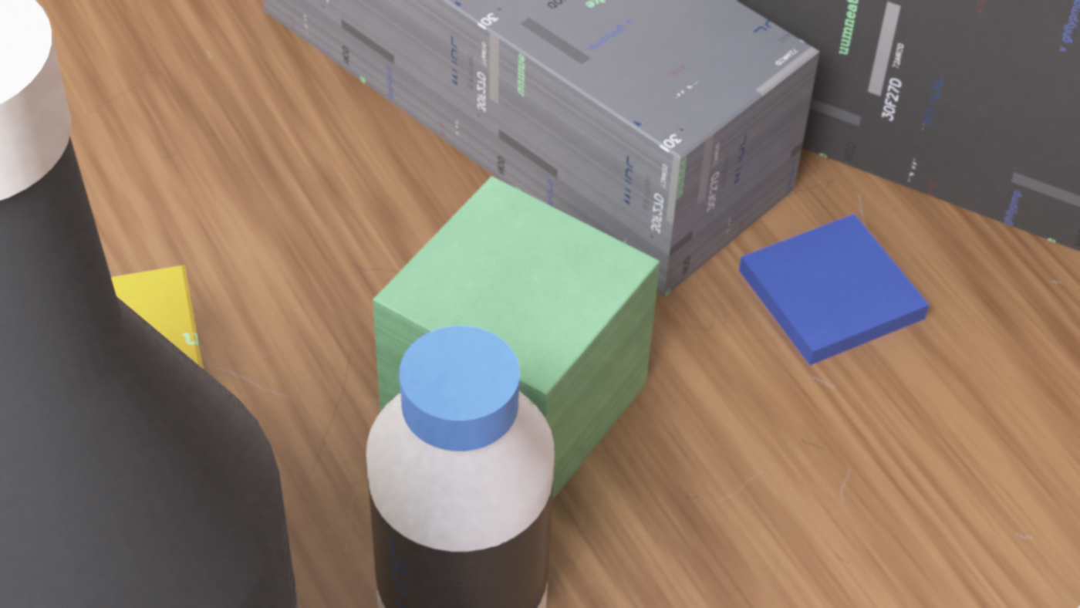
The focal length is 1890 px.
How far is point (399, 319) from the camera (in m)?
0.548
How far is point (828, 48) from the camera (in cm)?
63.9
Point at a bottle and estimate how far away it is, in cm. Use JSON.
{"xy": [460, 480], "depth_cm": 47.7}
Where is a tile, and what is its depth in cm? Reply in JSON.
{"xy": [832, 288], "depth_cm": 62.7}
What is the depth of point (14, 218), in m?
0.273
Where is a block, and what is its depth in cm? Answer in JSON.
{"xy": [534, 304], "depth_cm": 54.9}
